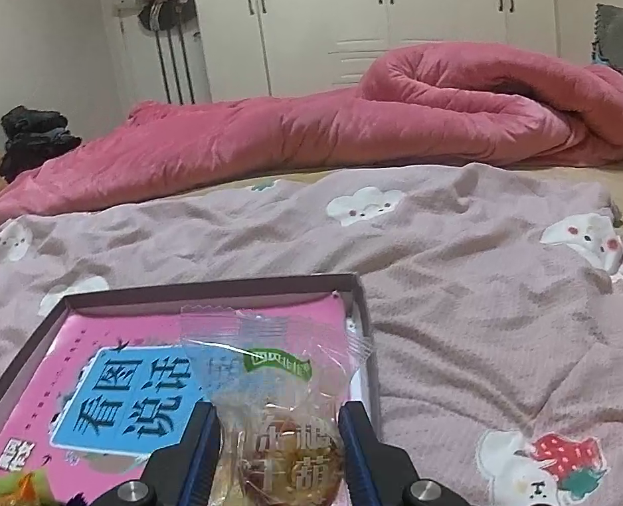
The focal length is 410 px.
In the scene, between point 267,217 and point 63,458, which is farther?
point 267,217

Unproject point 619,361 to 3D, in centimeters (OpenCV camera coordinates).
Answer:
(24.6, 7.4, 24.7)

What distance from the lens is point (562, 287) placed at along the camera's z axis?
0.307m

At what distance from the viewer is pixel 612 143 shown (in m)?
0.809

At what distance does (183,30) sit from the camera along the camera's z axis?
111.42 inches

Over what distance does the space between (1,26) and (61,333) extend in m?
2.527

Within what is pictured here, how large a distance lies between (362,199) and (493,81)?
1.858ft

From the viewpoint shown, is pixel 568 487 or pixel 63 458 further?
pixel 63 458

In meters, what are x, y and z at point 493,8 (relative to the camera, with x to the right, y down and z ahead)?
(1.191, -1.620, 2.112)

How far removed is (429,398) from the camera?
253 millimetres

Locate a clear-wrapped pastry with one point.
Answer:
(286,441)

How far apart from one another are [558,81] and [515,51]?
120mm

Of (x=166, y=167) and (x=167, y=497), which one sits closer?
(x=167, y=497)

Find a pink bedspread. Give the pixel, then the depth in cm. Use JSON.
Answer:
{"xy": [519, 322], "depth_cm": 29.7}

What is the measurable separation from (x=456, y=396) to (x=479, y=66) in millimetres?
818

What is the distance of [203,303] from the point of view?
36.6 cm

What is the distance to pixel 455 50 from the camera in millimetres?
852

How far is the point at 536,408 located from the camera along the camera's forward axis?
0.790ft

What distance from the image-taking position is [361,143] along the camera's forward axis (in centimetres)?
73.7
